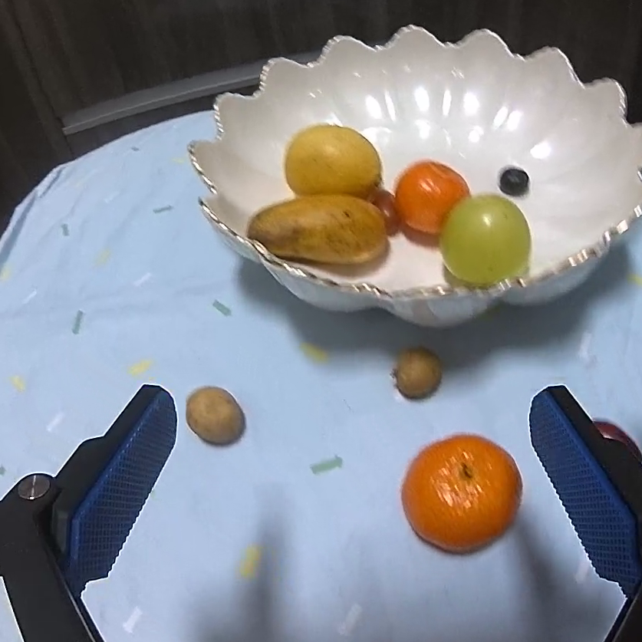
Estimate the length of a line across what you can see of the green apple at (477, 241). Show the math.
True span ≈ 4.8 cm
Endpoints: (439, 241), (531, 241)
Span in the image = 531 − 439 = 92 px
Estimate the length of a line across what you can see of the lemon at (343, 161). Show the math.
True span ≈ 5.8 cm
Endpoints: (284, 159), (380, 163)
Span in the image = √((380 − 284)² + (163 − 159)²) = 96 px
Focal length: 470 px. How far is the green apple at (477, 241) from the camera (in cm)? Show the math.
Depth = focal length × true span / span in the image = 470 × 4.8 / 92 = 24.5 cm
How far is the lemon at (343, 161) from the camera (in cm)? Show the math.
Depth = focal length × true span / span in the image = 470 × 5.8 / 96 = 28.4 cm
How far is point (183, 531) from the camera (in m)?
0.176
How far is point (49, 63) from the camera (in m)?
0.570
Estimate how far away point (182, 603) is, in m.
0.151
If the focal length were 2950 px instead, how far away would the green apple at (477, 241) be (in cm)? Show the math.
Depth = focal length × true span / span in the image = 2950 × 4.8 / 92 = 153.9 cm
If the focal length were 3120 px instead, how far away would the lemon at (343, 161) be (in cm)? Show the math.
Depth = focal length × true span / span in the image = 3120 × 5.8 / 96 = 188.5 cm
